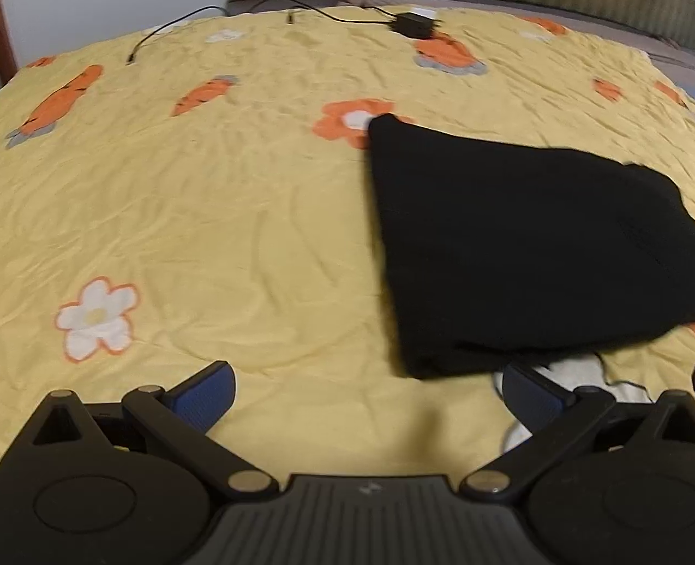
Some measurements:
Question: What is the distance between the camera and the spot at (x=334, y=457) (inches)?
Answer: About 7.1 in

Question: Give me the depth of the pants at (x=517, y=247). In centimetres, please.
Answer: About 24.9 cm

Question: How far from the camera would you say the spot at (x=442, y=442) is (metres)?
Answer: About 0.186 m

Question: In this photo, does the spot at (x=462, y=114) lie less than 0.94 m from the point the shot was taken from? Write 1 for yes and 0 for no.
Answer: 1

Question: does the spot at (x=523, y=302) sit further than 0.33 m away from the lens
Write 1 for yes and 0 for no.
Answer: 0

